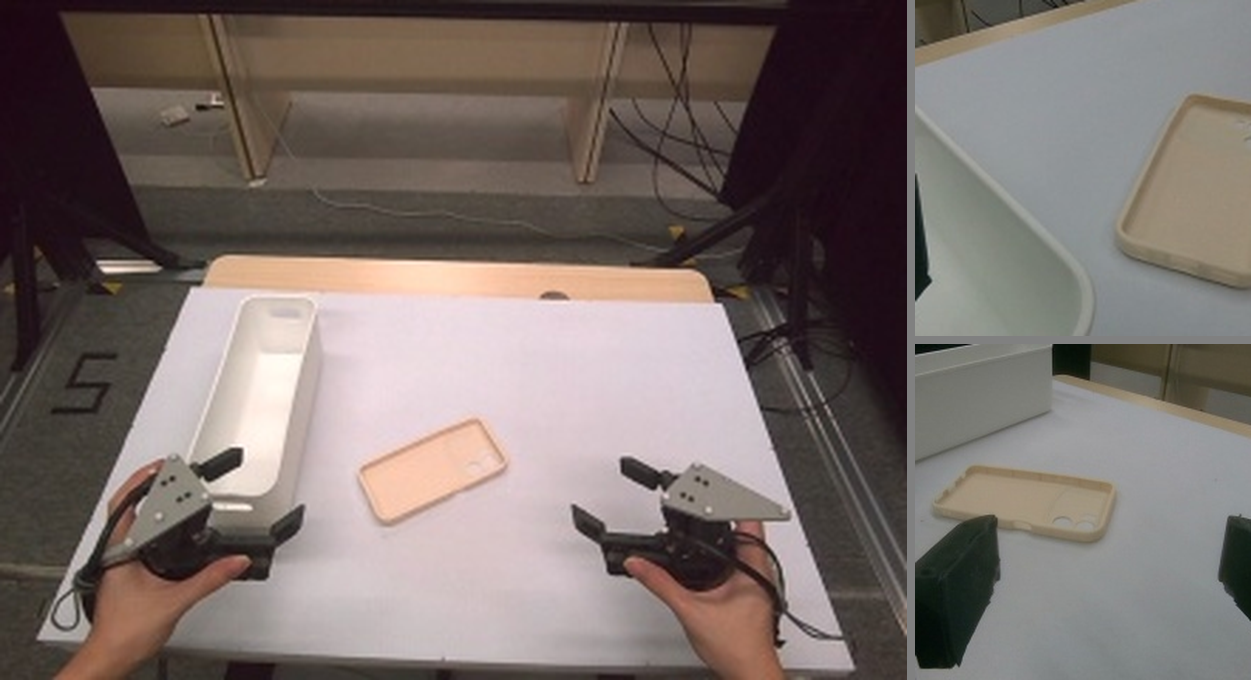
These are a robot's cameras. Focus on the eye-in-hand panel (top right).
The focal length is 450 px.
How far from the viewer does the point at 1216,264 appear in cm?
22.7

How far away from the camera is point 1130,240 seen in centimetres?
24.2

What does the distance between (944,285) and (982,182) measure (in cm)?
10.2

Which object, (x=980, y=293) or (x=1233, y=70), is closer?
(x=980, y=293)

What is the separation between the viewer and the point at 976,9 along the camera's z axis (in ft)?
5.514

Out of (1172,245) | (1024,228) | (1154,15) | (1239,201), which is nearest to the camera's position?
(1024,228)

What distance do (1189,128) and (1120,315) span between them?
0.561 feet

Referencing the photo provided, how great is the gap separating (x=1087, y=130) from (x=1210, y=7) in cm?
31.0

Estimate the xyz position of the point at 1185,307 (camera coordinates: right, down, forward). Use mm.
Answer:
(49, 67, 217)

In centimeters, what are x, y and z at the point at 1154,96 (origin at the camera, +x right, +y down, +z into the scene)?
(6.0, -6.0, 38.0)

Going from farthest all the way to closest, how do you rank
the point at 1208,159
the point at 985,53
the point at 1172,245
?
1. the point at 985,53
2. the point at 1208,159
3. the point at 1172,245

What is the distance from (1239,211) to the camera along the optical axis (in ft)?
0.876

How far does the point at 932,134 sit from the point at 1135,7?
444 mm

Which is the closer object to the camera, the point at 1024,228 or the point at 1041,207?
the point at 1024,228

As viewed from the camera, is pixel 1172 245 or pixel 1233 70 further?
pixel 1233 70

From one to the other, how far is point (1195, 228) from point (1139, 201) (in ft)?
0.126

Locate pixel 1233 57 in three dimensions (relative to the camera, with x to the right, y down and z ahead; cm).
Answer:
(14.7, -10.8, 43.4)

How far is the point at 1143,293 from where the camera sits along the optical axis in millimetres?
225

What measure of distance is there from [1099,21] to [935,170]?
37.3cm

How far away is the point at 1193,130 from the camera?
337mm

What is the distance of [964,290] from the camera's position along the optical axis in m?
0.229

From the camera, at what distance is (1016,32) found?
53.0 centimetres

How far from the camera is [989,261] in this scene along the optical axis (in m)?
0.191
